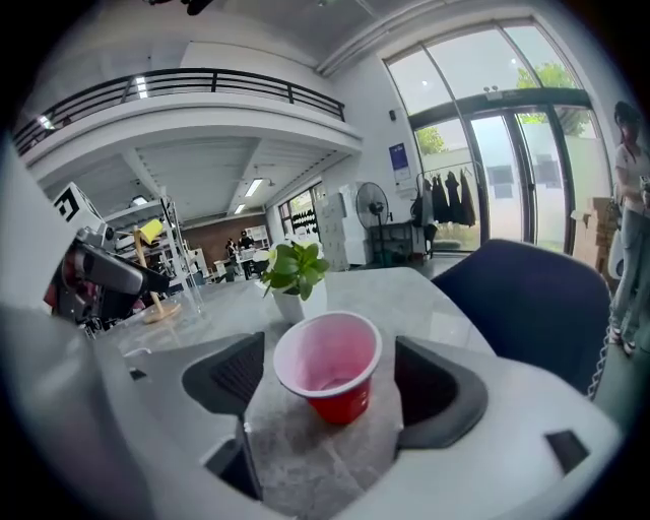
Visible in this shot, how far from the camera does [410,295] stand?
27.1 centimetres

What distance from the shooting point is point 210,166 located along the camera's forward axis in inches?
89.11

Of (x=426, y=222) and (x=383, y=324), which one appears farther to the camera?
(x=426, y=222)

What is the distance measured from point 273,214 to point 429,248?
15.163 feet

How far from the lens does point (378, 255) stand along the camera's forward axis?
3012mm

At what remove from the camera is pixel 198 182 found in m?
2.600

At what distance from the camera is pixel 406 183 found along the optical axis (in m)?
2.374

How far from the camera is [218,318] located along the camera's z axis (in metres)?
0.322

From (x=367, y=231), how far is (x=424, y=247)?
1.108m

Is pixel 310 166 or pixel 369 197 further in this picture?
pixel 310 166

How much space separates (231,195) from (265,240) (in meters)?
1.819

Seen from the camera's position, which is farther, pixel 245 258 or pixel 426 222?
pixel 245 258

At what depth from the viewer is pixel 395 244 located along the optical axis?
8.790 ft

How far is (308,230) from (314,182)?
1.606 metres

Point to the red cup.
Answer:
(331, 366)

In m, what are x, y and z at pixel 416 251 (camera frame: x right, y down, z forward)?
(1.668, -0.188, 2.634)

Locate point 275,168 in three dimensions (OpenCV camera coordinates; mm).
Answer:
(-1296, -2308, 3323)

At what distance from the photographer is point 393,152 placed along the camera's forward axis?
2.342 metres
